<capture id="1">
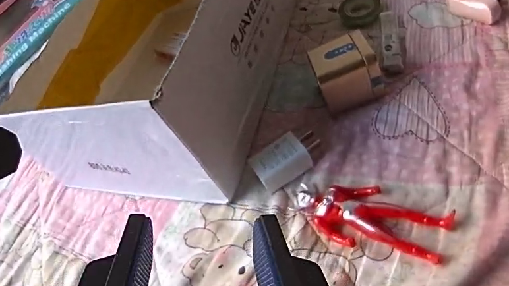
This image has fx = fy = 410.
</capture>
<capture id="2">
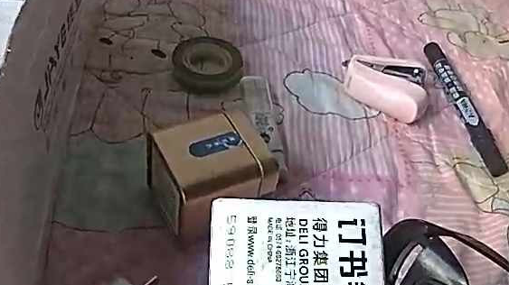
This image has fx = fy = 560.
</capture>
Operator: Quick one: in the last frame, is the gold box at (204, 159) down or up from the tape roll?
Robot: down
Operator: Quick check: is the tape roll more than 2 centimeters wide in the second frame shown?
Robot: yes
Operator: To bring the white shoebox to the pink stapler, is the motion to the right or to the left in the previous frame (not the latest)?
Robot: right
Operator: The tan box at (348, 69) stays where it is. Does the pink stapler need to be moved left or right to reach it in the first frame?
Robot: left
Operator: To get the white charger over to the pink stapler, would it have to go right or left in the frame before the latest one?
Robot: right
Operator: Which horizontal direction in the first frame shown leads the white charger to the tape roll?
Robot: right
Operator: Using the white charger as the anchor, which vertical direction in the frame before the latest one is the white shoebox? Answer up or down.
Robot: up
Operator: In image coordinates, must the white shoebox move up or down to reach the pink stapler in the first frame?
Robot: up
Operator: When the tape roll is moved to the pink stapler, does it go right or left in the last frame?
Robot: right
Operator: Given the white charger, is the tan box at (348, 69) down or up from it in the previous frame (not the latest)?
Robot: up
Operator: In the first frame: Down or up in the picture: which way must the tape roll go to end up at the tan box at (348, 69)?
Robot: down
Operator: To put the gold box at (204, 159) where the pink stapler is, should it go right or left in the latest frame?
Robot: right
